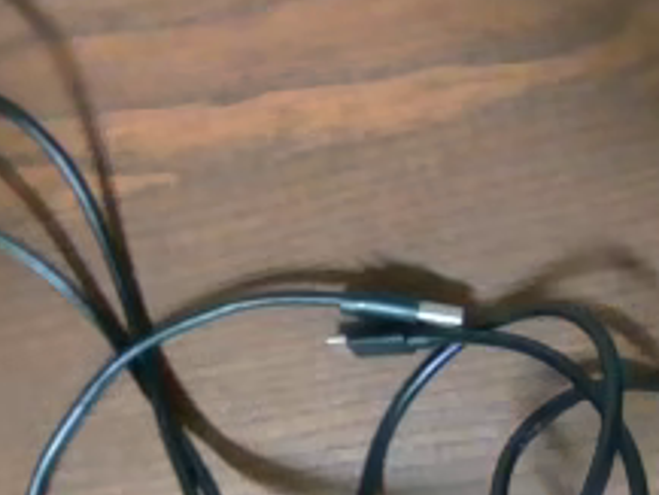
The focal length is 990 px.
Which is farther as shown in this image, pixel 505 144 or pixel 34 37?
pixel 34 37

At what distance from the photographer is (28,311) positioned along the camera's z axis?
324 millimetres

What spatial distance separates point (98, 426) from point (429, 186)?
12.6 cm

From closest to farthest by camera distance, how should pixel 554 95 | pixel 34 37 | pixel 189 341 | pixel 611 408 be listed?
pixel 611 408, pixel 554 95, pixel 189 341, pixel 34 37

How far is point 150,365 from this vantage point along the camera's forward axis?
0.308 metres

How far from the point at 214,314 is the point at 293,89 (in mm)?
72

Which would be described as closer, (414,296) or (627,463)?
(627,463)

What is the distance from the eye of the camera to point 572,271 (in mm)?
277

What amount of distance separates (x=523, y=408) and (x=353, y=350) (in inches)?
2.08

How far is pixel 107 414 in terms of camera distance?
312mm

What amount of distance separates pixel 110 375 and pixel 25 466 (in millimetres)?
42

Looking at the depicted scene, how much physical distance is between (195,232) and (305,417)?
2.61 inches

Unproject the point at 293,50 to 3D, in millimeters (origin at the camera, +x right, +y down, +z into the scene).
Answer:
(-10, -59, 310)

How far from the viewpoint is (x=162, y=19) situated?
324 mm

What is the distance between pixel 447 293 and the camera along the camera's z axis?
286mm

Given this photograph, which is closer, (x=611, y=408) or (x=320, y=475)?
(x=611, y=408)

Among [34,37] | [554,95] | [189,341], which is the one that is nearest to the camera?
[554,95]

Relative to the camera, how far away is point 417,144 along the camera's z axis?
0.295m

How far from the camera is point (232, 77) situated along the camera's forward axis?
0.315 meters

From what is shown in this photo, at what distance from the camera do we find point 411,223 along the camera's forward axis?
0.959 ft

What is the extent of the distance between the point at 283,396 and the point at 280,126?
8.2cm

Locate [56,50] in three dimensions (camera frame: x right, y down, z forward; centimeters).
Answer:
(-8.4, -6.1, 33.3)

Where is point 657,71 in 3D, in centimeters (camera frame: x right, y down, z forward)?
(9.4, -5.0, 27.8)
